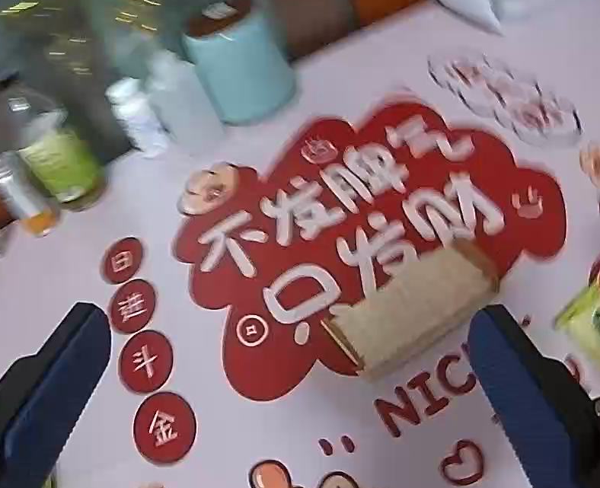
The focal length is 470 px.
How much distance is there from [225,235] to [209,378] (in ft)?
0.488

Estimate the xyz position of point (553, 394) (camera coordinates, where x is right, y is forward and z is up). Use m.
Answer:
(0.049, 0.078, -0.031)

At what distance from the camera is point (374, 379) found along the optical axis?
31.7cm

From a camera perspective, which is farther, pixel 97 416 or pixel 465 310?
pixel 97 416

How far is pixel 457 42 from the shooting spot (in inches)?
21.25

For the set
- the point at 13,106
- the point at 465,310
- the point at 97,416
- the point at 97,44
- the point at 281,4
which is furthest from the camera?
the point at 281,4

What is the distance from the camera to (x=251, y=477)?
29.6 cm

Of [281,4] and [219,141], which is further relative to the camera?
[281,4]

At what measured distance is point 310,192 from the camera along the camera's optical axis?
45.2cm

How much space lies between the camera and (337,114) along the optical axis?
516 mm

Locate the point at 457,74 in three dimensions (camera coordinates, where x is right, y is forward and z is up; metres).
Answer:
(0.186, 0.500, 0.194)

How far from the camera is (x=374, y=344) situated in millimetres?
319

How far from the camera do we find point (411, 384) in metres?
0.306

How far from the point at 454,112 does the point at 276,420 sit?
0.348 metres

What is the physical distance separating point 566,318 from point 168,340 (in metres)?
0.316

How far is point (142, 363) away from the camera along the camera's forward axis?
15.05 inches

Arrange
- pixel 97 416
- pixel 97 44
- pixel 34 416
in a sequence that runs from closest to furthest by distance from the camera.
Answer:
pixel 34 416
pixel 97 416
pixel 97 44

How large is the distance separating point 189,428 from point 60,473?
0.431 feet

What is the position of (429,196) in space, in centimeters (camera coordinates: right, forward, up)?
(11.5, 40.5, 4.1)

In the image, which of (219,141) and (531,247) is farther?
(219,141)

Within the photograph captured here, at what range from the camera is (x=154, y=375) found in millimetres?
371

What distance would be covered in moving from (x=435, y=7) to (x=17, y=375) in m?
0.700

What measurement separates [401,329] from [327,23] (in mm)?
511
